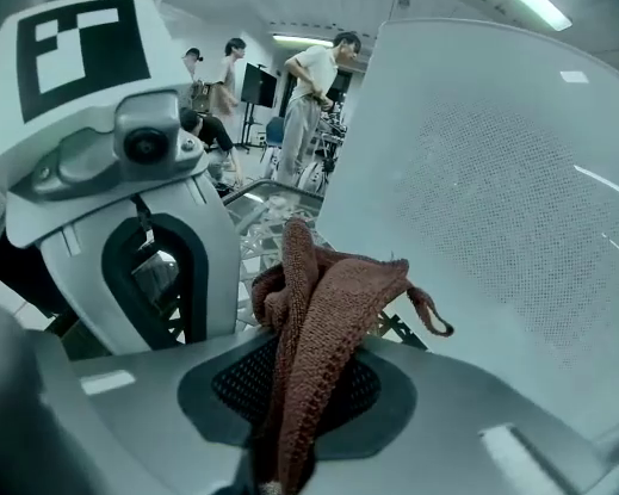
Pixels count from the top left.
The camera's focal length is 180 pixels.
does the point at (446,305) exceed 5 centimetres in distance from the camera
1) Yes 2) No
1
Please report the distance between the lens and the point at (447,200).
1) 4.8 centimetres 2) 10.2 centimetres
2
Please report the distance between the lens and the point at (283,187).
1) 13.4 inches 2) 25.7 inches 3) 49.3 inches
1
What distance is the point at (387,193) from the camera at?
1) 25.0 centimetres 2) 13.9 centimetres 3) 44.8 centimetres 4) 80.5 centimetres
2
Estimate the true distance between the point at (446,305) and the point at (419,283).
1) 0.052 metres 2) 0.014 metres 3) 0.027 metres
3
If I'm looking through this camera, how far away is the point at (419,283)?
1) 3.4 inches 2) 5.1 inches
2
